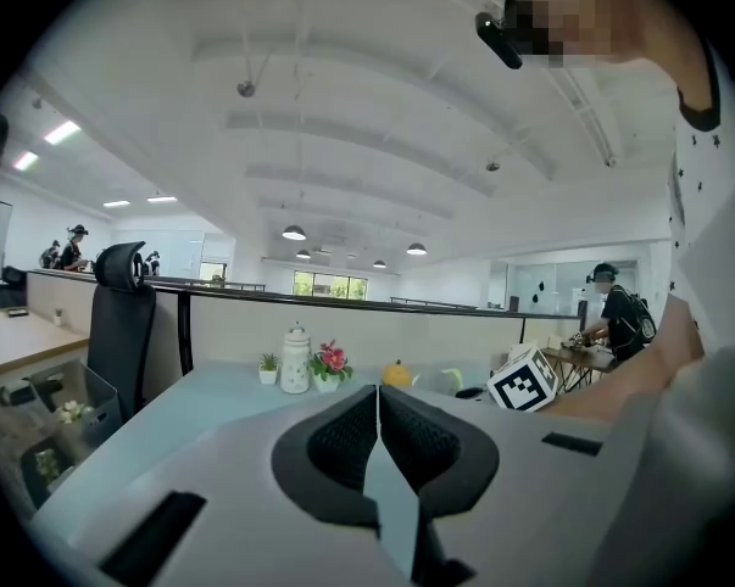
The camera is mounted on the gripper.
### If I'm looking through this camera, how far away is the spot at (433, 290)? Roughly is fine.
~566 centimeters.

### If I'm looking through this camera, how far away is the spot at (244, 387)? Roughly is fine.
~43 centimeters.

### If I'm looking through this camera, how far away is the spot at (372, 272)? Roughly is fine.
~703 centimeters.

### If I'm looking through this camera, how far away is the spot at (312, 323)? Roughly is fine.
~64 centimeters.

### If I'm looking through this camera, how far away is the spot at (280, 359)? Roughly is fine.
~60 centimeters.

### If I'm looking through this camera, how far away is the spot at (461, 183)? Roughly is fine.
~325 centimeters.

